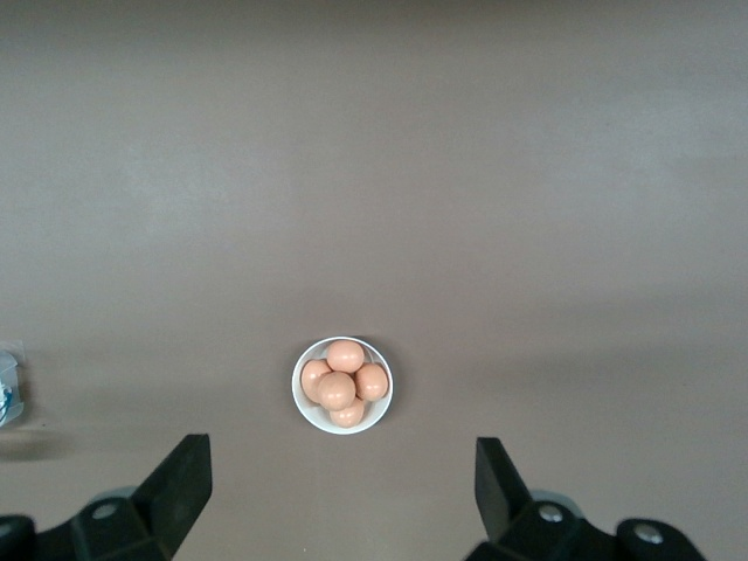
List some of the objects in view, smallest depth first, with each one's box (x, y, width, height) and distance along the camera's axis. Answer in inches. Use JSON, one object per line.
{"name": "brown egg", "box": [317, 372, 38, 39], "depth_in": 20.1}
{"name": "brown egg", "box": [327, 340, 38, 34], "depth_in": 20.4}
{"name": "brown egg", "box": [354, 363, 34, 38], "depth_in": 20.6}
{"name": "brown egg", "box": [330, 397, 35, 31], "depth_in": 20.7}
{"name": "brown egg", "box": [300, 360, 32, 43], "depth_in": 20.9}
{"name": "clear plastic package", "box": [0, 341, 25, 87], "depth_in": 23.1}

